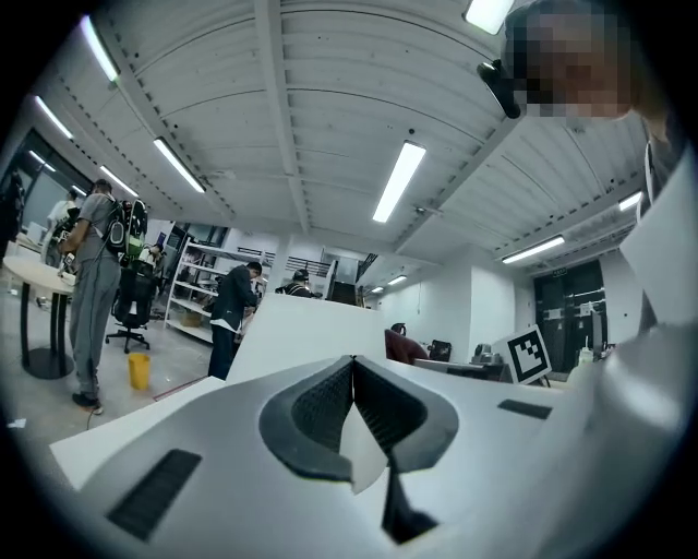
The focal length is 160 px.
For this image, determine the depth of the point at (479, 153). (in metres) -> Close to 1.19 metres.
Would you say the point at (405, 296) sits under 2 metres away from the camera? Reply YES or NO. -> NO.
